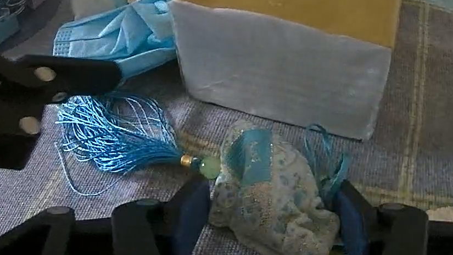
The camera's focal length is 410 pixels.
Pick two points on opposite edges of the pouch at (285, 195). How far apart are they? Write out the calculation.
Real size ≈ 3.6 cm
Edges: (250, 248), (308, 163)
Size in the image = sqrt((308 - 250)^2 + (248 - 163)^2) = 103 px
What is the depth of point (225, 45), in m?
0.177
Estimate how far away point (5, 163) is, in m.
0.107
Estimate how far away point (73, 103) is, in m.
0.192
